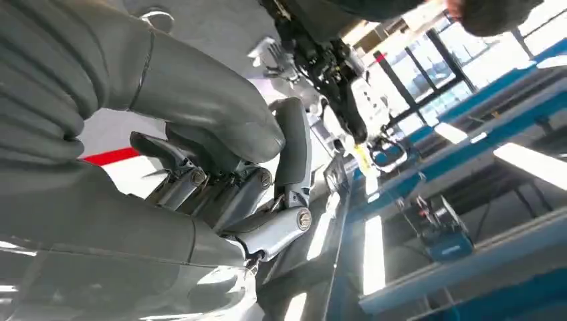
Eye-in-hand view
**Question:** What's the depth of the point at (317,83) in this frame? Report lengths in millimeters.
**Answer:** Approx. 1967 mm.

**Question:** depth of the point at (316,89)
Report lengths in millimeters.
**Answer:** Approx. 1940 mm.

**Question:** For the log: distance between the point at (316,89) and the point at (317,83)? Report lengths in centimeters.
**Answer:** Approx. 5 cm.

